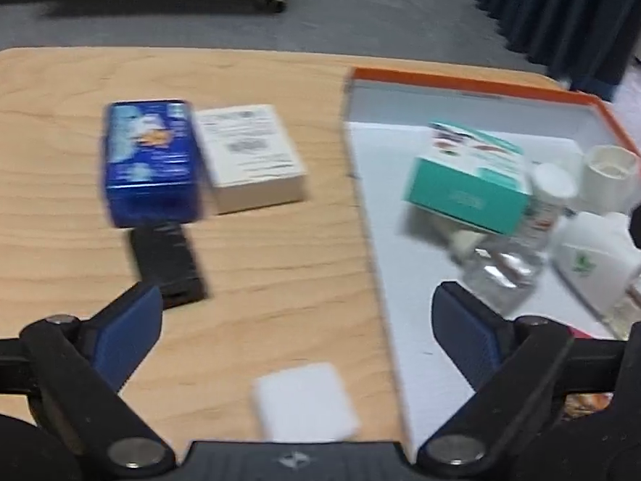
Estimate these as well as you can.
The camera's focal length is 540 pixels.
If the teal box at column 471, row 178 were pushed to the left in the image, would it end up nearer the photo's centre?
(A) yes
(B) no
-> A
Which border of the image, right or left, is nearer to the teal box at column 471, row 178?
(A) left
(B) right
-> B
